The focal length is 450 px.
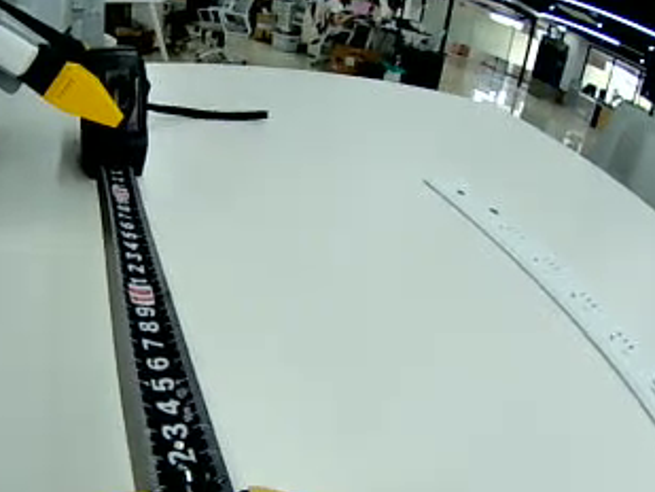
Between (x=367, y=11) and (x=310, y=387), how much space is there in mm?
5623

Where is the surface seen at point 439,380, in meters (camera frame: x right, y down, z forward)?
(0.054, 0.060, 0.198)

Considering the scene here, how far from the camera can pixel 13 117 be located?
0.35 meters

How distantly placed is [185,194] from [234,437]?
0.597 ft

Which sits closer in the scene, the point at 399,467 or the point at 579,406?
the point at 399,467

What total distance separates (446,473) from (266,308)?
0.11m

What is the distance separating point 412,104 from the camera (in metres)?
0.70

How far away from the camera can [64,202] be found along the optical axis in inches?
9.60

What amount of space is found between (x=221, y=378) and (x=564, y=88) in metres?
6.70

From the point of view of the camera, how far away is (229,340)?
185 millimetres

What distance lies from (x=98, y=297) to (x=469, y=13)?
6472mm

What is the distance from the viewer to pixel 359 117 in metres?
0.54

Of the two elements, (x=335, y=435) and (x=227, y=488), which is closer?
(x=227, y=488)

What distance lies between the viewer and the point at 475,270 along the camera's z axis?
0.29 meters

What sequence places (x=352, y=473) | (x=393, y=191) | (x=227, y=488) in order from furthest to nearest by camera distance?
1. (x=393, y=191)
2. (x=352, y=473)
3. (x=227, y=488)

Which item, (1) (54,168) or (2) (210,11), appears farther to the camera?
(2) (210,11)

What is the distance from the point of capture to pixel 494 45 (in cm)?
544.8

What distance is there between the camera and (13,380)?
0.439ft

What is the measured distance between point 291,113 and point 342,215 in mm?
229

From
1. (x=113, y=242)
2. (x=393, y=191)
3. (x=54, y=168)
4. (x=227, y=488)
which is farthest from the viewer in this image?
(x=393, y=191)

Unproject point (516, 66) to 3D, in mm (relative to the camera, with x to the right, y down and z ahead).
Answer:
(2740, -2429, 5491)

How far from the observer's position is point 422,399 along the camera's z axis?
0.608ft

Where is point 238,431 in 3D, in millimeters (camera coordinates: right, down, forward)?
(-30, 66, 149)
